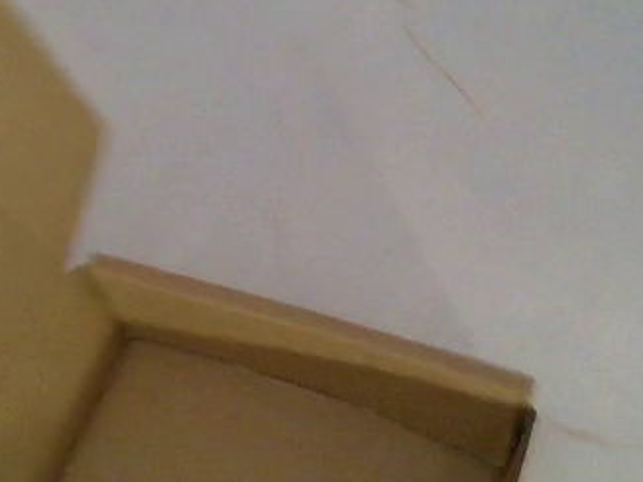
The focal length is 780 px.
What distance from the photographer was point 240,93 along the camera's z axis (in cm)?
37.4

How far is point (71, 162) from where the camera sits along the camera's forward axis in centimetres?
26.3

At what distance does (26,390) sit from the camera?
0.880 ft

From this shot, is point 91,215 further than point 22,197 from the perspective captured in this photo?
Yes

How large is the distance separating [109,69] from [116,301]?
0.525ft

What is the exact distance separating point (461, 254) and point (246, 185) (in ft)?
0.328

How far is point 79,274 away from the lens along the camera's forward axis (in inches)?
11.02

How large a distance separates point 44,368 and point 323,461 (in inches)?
4.13

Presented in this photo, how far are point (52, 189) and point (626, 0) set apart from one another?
274mm

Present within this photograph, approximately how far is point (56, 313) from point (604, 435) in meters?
0.195

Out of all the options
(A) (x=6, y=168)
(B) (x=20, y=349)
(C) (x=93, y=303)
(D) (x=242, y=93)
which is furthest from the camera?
(D) (x=242, y=93)

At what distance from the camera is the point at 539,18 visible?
1.204ft

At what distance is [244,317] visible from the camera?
26.3 centimetres

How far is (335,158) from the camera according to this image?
34.5 centimetres

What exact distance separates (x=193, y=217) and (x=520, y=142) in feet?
0.476

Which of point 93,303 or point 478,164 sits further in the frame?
point 478,164

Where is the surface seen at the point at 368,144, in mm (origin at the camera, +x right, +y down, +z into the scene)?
(21, -43, 346)

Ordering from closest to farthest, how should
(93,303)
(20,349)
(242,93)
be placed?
1. (20,349)
2. (93,303)
3. (242,93)

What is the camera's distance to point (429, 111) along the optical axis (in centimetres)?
34.9

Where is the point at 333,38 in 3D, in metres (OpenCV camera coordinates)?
(0.006, -0.101, 0.382)

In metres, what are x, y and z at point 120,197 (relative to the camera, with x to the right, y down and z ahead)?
(-0.093, -0.020, 0.353)

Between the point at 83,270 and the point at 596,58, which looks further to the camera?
the point at 596,58

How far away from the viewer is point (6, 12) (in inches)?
8.88
